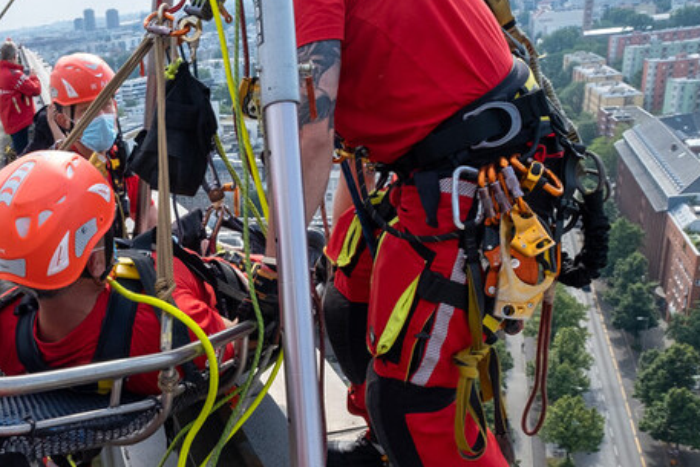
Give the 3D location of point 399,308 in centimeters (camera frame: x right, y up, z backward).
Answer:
(16, -26, -276)

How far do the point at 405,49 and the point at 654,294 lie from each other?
63808 millimetres

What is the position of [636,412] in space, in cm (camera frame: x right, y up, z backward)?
(1774, -1141, -5178)

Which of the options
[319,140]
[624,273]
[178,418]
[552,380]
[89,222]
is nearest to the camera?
[319,140]

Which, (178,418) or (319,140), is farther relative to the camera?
(178,418)

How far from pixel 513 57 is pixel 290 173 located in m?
1.19

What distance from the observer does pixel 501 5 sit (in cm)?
328

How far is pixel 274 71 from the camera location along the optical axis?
2189mm

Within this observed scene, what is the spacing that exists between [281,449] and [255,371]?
1.94ft

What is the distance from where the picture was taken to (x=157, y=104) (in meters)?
2.88

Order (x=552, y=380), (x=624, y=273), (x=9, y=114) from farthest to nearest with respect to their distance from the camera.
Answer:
(x=624, y=273) → (x=552, y=380) → (x=9, y=114)

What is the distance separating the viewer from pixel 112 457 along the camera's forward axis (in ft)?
12.8

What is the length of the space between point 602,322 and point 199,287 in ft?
211

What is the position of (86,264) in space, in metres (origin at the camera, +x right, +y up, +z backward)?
(-1.06, -0.12, -3.06)

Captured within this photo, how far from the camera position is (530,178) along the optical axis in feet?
9.16

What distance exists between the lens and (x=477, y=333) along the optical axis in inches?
107

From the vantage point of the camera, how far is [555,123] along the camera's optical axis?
304 cm

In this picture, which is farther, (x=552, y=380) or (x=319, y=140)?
(x=552, y=380)

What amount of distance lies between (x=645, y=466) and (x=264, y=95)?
4899 cm

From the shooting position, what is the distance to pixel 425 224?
282 centimetres

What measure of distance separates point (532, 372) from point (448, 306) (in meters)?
0.94

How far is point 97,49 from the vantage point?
41.0 feet

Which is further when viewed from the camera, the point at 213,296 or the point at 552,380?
the point at 552,380
